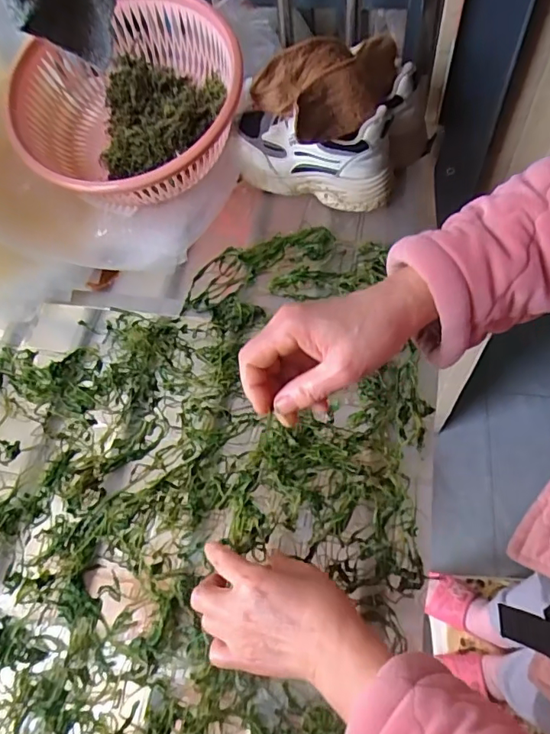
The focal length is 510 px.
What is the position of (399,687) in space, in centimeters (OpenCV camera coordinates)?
(7.3, 18.7, 29.4)

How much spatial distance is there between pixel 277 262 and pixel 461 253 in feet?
1.064

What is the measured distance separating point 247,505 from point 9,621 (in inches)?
9.20

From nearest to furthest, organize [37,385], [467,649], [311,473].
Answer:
[311,473] → [37,385] → [467,649]

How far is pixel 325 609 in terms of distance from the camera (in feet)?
1.131

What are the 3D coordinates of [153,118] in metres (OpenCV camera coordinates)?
(-0.148, -0.304, 0.622)

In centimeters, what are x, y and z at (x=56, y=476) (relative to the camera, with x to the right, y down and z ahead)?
(-21.6, 10.8, 49.9)

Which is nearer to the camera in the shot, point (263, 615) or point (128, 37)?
point (263, 615)

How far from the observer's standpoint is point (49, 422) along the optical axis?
0.540 m

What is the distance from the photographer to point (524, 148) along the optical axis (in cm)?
84.3

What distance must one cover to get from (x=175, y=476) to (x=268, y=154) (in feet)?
1.357

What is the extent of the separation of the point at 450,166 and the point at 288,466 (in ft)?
1.966

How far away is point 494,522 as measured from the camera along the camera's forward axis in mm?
1575

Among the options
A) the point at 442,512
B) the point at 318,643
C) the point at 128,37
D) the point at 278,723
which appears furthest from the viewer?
the point at 442,512

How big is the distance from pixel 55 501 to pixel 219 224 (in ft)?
1.271

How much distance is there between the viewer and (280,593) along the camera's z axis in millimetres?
357

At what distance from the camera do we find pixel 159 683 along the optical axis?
0.422m

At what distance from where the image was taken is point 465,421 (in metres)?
1.768

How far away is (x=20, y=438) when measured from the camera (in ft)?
1.744

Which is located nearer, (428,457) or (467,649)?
(428,457)

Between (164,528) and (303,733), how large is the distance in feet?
0.656

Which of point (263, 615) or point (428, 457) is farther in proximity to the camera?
point (428, 457)

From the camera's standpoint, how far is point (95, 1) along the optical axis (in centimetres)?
35.8
